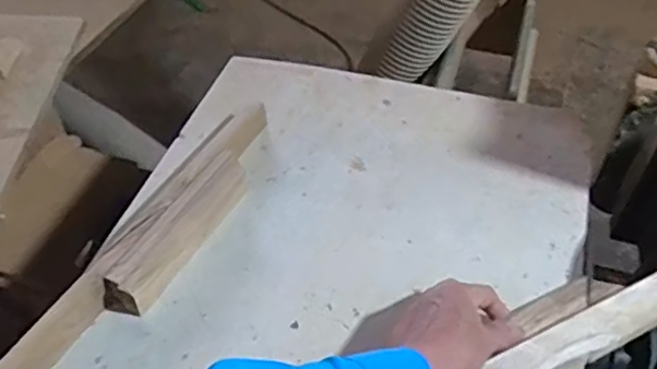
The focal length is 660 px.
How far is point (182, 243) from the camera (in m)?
0.700
